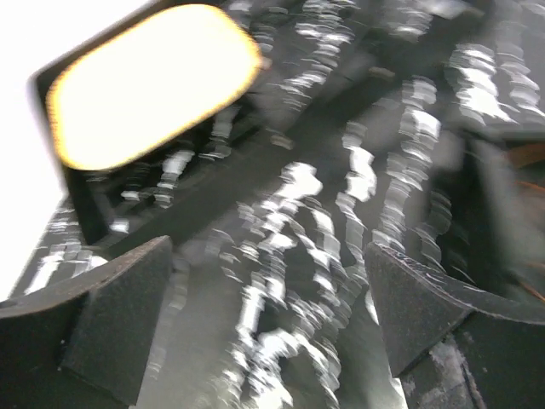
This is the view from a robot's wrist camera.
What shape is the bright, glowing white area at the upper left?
It is a rectangle with rounded corners.
The point at [123, 37] vs the point at [243, 324]: how much deeper into the scene is the first (cm)? Just the number.
13.4
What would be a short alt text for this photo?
Blurry gripper view over a dark, shiny surface
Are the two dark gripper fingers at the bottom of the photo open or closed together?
The gripper fingers are open, with a gap between them.
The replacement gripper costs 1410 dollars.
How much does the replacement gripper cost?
The replacement gripper costs 1410 dollars.
Quick check: how far is the point at [391, 272] from the point near [154, 81] (cm)? Just the number.
29.7
